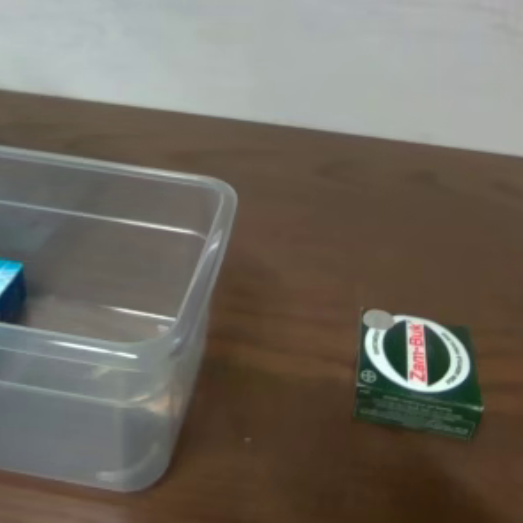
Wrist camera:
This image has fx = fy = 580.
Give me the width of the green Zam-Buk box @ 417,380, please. Roughly 2.4 inches
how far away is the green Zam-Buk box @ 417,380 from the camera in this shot Roughly 11.5 inches
